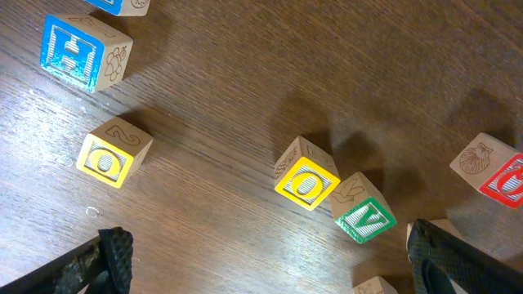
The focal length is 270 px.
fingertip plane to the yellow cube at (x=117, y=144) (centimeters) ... 7.7
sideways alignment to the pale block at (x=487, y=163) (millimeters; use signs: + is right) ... 137
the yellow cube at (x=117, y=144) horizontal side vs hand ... left
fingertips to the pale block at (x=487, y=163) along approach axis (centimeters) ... 6.8
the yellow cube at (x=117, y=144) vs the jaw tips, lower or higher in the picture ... higher
